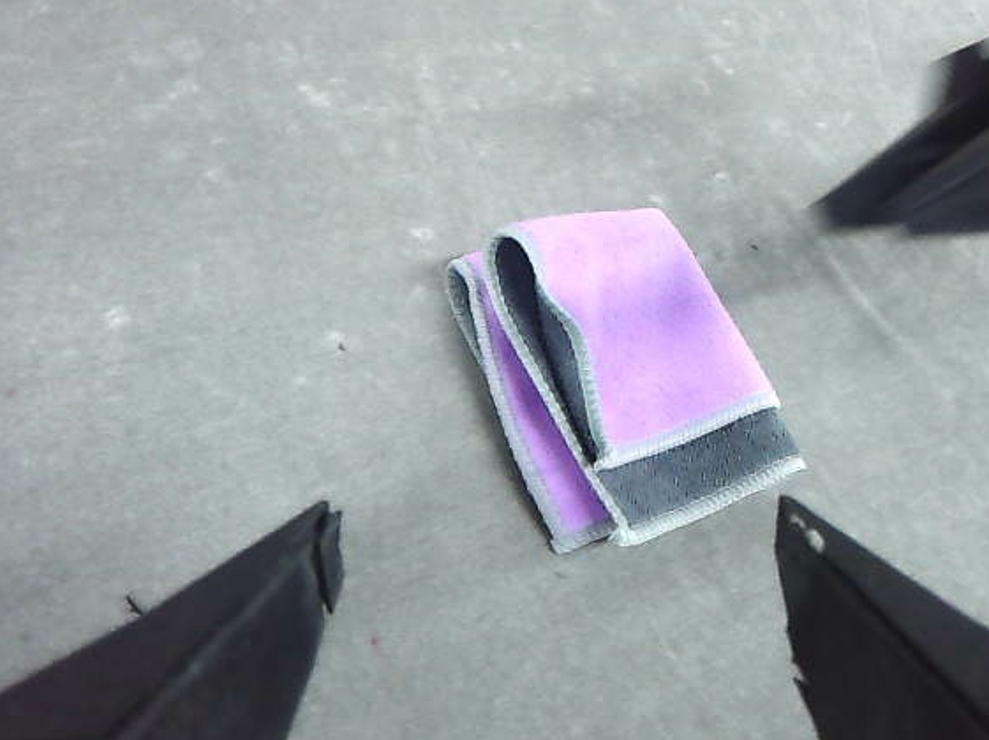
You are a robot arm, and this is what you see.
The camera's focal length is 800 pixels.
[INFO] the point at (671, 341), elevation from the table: 3.1cm
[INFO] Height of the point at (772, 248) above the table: 0.0cm
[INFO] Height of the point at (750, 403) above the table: 2.6cm
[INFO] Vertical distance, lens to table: 28.3cm
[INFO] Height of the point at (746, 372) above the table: 2.6cm
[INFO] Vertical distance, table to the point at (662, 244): 3.5cm
